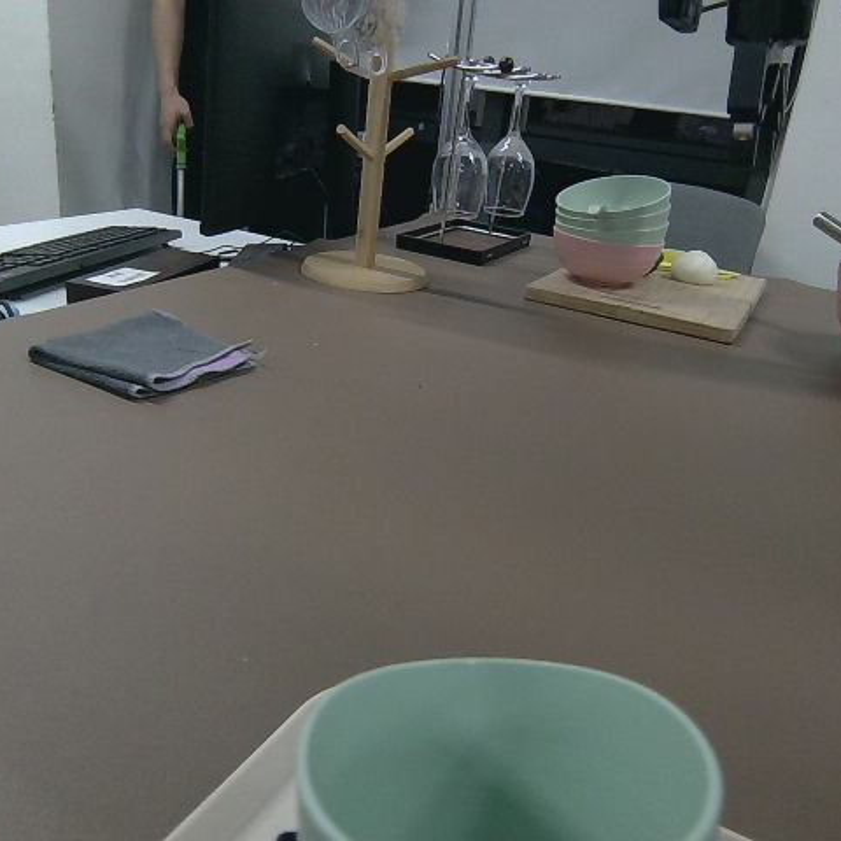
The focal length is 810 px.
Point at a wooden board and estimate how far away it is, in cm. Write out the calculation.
Location: (715, 310)
Edges: (533, 301), (751, 309)
Span in pixels = √((751 − 533)² + (309 − 301)²) = 218 px
Real span ≈ 25.4 cm
Distance from the camera = focal length × real span / span in pixels = 810 × 25.4 / 218 = 94.4 cm
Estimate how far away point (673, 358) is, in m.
0.80
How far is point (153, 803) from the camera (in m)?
0.27
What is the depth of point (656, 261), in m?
0.96
